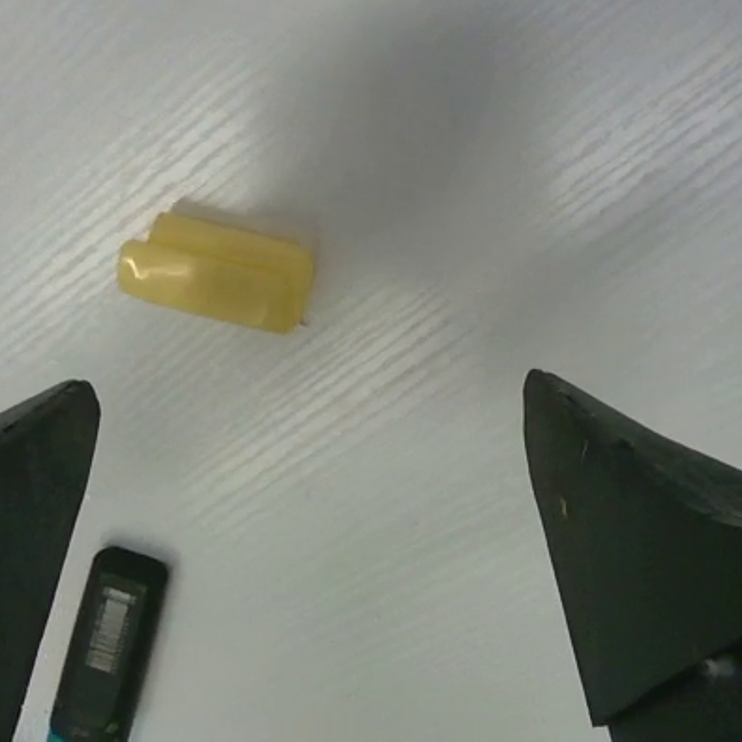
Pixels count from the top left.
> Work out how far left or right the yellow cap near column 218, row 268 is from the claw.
For the yellow cap near column 218, row 268: 22 mm left.
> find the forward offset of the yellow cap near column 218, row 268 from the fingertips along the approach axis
I'd say 38 mm.
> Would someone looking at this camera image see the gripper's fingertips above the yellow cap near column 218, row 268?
No.
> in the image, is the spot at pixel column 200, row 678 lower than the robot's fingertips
Yes.
